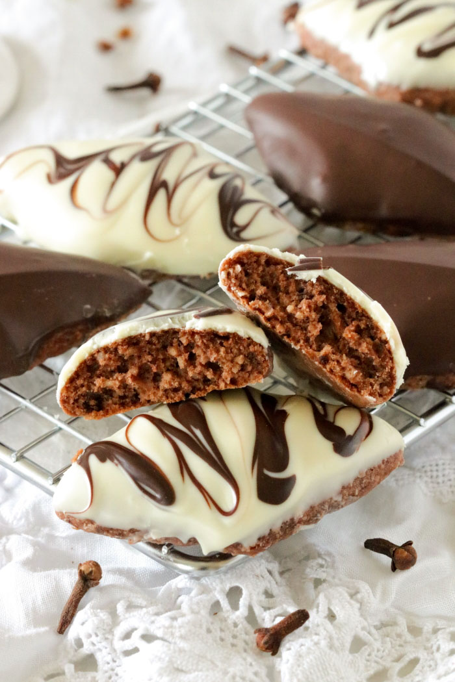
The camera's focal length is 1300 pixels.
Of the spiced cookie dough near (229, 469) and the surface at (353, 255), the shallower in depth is the spiced cookie dough near (229, 469).
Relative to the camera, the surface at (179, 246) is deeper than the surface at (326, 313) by five centimetres.
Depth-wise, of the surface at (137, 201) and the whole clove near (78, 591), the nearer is the whole clove near (78, 591).
